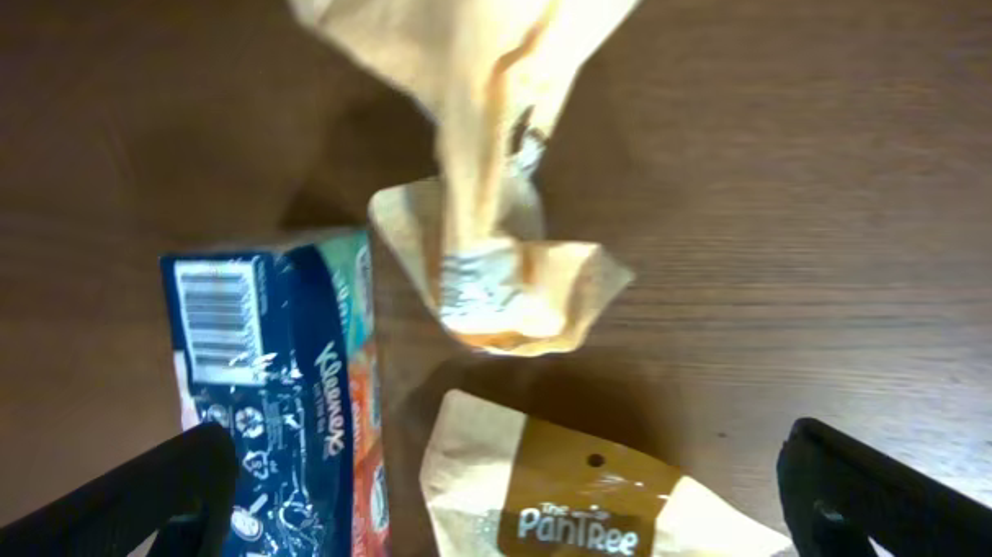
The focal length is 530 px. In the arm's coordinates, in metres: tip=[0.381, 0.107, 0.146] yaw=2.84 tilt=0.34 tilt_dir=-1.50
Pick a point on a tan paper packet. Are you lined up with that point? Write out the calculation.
Tan paper packet: at (478, 36)
Going straight down, the gripper lands at: (557, 315)
Offset right in the picture ≈ -0.030 m
Offset up in the picture ≈ 0.100 m
Picture right, in the arm's axes = (cos(yaw), sin(yaw)) = (cos(2.84), sin(2.84)) = (-0.955, 0.297)
Picture up, in the arm's axes = (-sin(yaw), cos(yaw)) = (-0.297, -0.955)
Move = offset right × picture right + offset up × picture up = -0.030 × (-0.955, 0.297) + 0.100 × (-0.297, -0.955) = (-0.001, -0.104) m
New position = tip + move = (0.381, 0.107) + (-0.001, -0.104) = (0.380, 0.003) m
Distance to move = √((-0.001)² + (-0.104)²) = 0.104 m
Lined up (within 0.02 m)? 0.104 ≥ 0.02, so no
